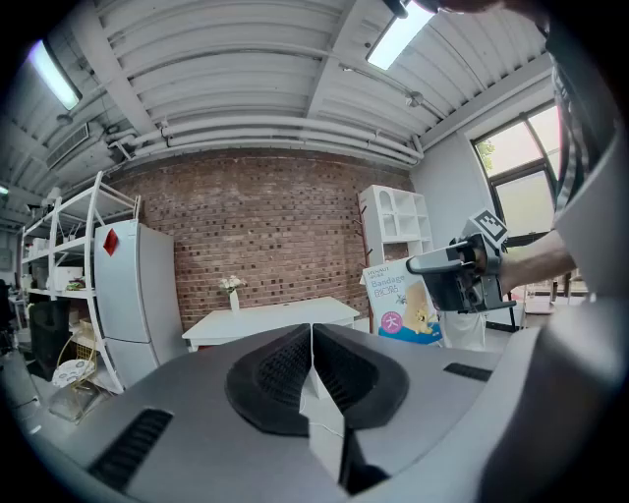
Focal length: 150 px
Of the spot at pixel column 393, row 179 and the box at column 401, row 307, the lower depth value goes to the box at column 401, row 307.
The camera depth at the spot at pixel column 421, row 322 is 17 centimeters.
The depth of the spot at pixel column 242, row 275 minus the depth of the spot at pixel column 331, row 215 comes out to -34 centimeters.
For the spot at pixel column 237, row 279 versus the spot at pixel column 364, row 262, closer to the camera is the spot at pixel column 237, row 279.
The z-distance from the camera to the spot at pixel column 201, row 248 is 129 centimeters.
